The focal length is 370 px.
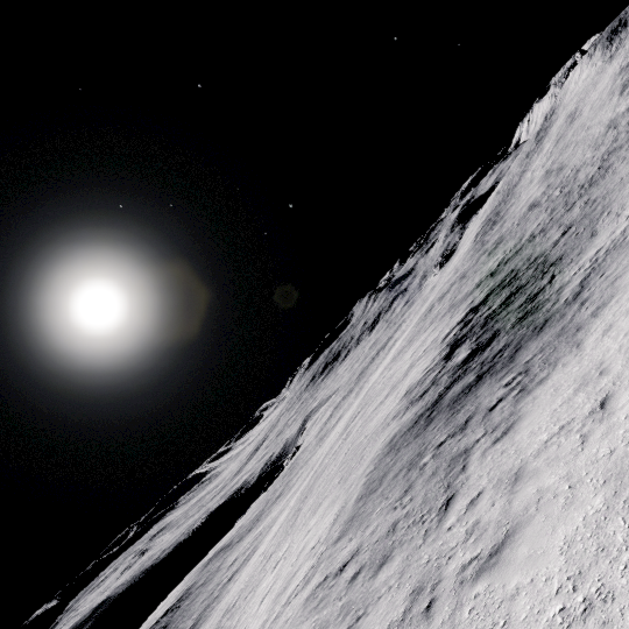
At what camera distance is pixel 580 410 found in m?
7.36

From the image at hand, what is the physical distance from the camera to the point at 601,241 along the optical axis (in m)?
17.5

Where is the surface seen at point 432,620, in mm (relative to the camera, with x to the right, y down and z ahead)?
(1900, 4808, 6071)

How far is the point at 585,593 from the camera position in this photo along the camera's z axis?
160 inches

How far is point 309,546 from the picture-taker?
1665cm

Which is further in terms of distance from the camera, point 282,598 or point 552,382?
point 282,598

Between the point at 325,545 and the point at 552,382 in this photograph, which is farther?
the point at 325,545

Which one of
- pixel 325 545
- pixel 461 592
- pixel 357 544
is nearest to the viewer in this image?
pixel 461 592

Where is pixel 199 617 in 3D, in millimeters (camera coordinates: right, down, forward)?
(-12182, 32752, 43335)

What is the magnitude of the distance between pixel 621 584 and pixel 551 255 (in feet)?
77.5

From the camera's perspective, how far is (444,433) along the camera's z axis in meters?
13.0

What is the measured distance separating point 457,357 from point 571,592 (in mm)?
16530

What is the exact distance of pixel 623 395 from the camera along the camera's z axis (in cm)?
646

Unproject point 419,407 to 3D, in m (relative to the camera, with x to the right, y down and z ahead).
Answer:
(5.18, 4.43, 18.03)

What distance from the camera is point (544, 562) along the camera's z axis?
4972 millimetres

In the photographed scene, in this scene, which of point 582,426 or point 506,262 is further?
point 506,262

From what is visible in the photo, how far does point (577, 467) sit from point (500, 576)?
211 cm

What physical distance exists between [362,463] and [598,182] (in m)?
28.4

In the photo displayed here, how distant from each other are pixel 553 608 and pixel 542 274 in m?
21.0

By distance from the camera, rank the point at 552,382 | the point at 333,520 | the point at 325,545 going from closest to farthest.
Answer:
the point at 552,382 < the point at 325,545 < the point at 333,520

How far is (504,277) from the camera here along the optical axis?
28.1 metres

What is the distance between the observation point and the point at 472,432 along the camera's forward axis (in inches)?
444

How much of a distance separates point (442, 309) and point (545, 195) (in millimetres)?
20730
